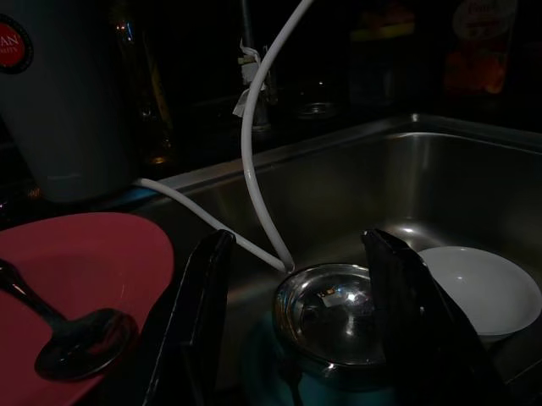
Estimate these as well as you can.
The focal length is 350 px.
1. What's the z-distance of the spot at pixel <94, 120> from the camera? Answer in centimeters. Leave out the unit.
34.0
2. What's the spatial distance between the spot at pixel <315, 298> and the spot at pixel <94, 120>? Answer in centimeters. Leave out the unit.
30.6
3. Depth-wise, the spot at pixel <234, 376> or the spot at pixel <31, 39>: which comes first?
spot at pixel <31, 39>
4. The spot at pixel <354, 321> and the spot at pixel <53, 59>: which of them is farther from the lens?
spot at pixel <354, 321>
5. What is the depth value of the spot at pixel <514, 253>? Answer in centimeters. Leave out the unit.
44.7
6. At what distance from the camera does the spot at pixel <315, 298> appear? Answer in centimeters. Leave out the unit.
40.9
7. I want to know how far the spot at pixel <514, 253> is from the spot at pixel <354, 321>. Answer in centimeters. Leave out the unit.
23.5
